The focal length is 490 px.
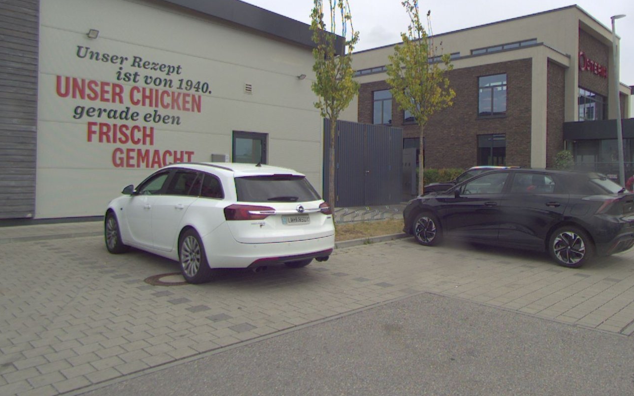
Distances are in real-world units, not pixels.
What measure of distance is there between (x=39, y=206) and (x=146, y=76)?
3.84 metres

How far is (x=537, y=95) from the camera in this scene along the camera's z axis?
71.9ft

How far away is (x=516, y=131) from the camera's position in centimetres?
2269

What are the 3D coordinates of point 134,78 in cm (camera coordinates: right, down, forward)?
(-452, -286, 1236)

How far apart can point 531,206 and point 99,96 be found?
9.87 meters

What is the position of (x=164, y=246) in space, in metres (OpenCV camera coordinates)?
(-2.01, 0.61, 6.73)

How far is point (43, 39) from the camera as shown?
11.0 meters

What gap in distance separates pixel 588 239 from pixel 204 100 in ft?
33.6

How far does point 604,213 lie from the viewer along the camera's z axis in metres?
7.19

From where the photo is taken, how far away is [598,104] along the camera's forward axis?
29557mm

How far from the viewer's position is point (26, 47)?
1072cm

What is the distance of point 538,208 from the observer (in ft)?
25.2

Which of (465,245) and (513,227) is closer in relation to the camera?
(513,227)

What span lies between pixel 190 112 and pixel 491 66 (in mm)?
16224

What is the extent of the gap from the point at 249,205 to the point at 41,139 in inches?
298

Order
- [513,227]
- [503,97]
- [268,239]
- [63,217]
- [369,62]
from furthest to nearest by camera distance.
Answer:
[369,62] → [503,97] → [63,217] → [513,227] → [268,239]

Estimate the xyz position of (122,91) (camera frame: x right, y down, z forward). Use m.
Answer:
(-4.73, -2.52, 12.22)

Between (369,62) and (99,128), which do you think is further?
(369,62)

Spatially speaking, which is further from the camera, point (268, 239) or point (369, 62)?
point (369, 62)

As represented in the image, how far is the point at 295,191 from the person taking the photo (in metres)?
6.09

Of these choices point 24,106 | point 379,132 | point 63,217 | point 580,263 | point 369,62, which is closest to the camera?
point 580,263

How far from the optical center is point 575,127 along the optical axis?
2378 centimetres

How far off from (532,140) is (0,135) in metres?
20.4
